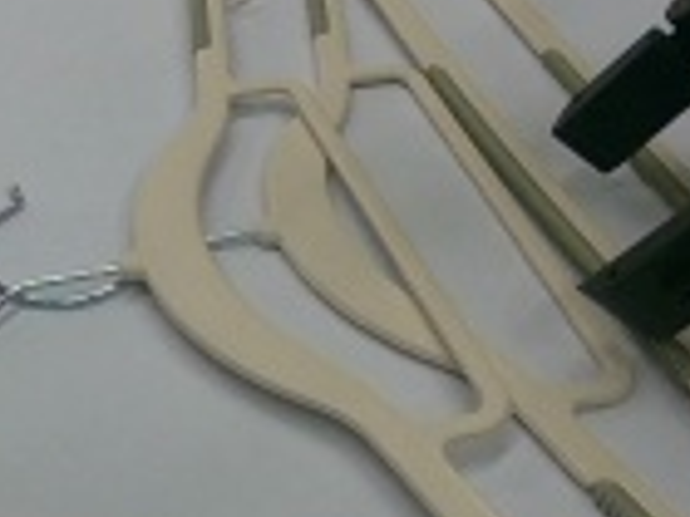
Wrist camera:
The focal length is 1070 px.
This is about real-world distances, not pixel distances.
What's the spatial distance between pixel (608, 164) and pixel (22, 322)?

0.176 metres

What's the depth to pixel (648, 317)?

0.275 metres

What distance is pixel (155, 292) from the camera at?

0.276 metres

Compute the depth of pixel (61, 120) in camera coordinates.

0.334 metres

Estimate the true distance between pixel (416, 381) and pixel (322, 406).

0.027 metres

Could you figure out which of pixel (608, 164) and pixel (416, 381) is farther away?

Pixel (608, 164)

